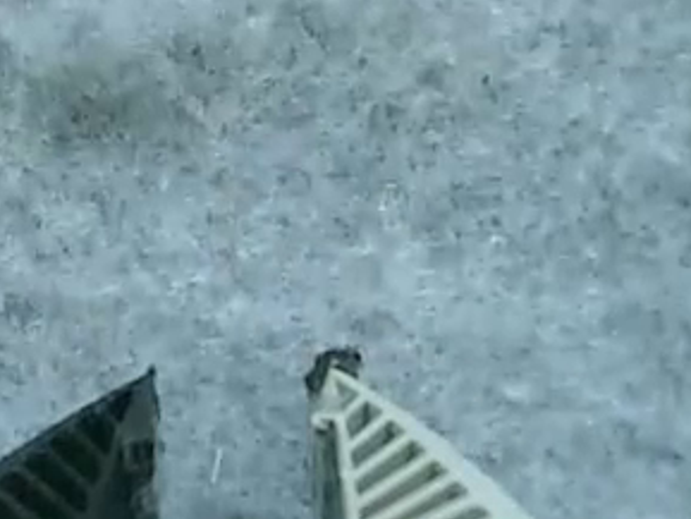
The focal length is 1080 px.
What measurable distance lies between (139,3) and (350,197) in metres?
0.037

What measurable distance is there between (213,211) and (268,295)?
13mm

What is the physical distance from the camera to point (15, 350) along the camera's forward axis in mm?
136

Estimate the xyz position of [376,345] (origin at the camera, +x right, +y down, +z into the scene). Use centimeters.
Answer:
(0.4, 1.1, 13.4)

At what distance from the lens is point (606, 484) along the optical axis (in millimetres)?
132

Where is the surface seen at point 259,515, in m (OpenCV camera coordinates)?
(-0.011, 0.032, 0.133)

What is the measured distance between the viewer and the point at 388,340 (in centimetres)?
13.4

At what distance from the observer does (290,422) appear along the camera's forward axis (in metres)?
0.134

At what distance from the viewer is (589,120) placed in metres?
0.134

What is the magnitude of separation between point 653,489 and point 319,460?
4.0 cm

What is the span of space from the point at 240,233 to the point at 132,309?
0.056 ft

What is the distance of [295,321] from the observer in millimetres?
134

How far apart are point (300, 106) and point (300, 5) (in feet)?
0.042

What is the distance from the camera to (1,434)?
13.6 centimetres

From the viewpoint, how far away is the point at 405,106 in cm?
13.5

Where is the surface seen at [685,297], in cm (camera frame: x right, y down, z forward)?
(3.9, 0.4, 13.2)

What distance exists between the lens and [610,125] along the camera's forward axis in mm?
133

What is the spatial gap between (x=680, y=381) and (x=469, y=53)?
0.149ft
